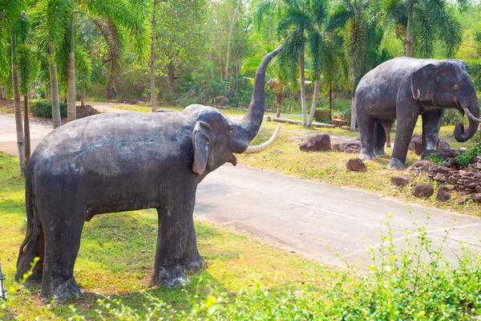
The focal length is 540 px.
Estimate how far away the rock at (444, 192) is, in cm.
1097.7
